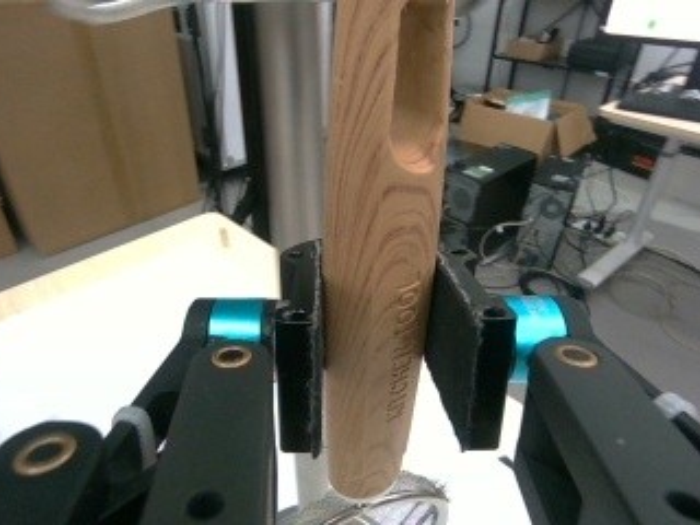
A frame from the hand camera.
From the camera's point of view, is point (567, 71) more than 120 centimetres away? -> Yes.
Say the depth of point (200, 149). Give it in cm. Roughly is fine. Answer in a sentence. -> The z-distance from the camera to point (200, 149) is 218 centimetres.
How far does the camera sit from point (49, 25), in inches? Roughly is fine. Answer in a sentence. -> The camera is separated from point (49, 25) by 59 inches.
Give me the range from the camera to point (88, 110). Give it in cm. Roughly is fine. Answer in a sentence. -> The range from the camera to point (88, 110) is 168 centimetres.
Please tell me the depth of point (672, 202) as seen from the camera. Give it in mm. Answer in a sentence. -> Point (672, 202) has a depth from the camera of 2341 millimetres.
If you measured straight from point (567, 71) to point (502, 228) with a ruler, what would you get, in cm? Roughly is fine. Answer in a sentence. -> Point (567, 71) and point (502, 228) are 161 centimetres apart.
